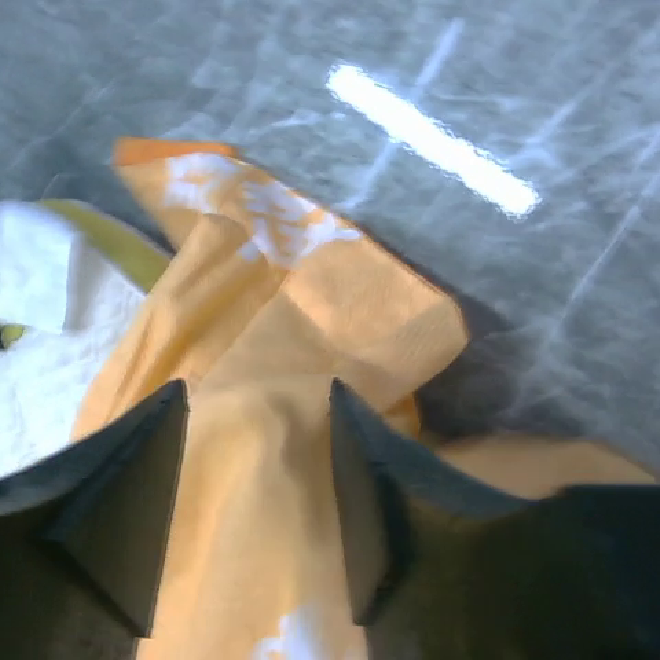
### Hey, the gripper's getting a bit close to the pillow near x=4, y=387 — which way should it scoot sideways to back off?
Right

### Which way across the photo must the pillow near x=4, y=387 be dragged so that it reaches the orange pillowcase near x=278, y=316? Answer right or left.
Right

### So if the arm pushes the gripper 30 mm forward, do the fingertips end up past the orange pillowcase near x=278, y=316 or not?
No

